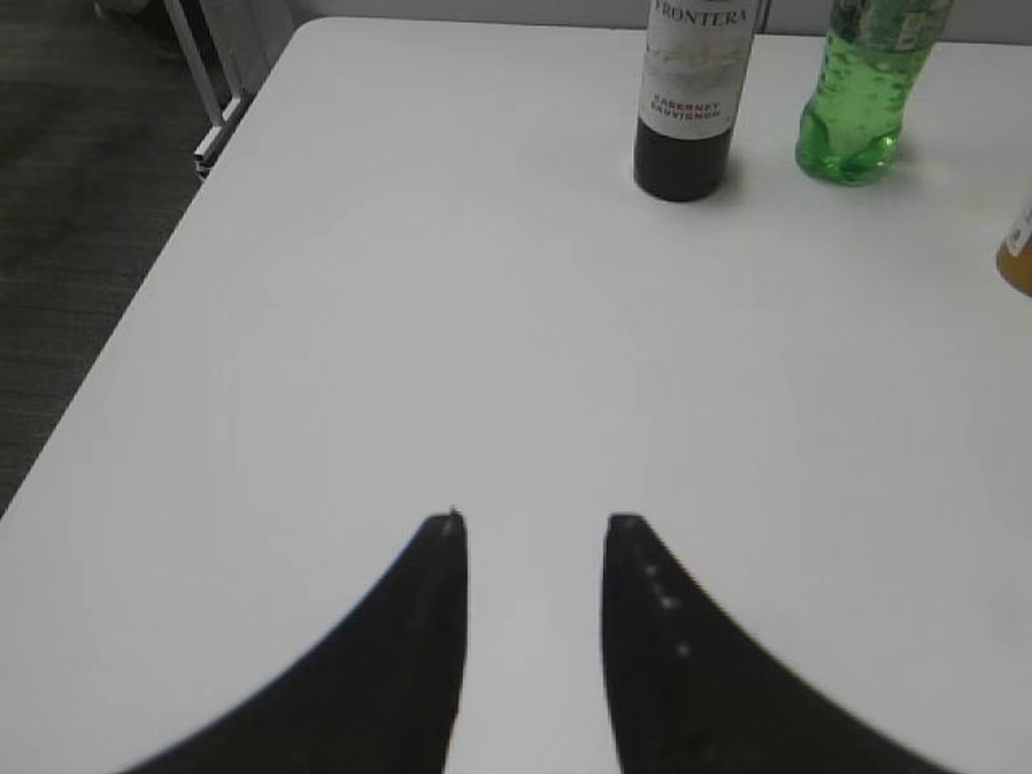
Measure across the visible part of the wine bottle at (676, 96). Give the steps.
Actual size ≈ 5.7 cm
Edges: (640, 92), (738, 103)
Size in pixels = √((738 − 640)² + (103 − 92)²) = 99 px
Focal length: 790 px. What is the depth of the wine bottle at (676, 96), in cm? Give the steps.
Distance from the camera = focal length × actual size ÷ size in pixels = 790 × 5.7 ÷ 99 = 45.5 cm
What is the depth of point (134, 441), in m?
0.421
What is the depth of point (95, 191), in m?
1.767
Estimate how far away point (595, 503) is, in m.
0.384
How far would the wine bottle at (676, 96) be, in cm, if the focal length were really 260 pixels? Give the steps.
Distance from the camera = focal length × actual size ÷ size in pixels = 260 × 5.7 ÷ 99 = 15.0 cm
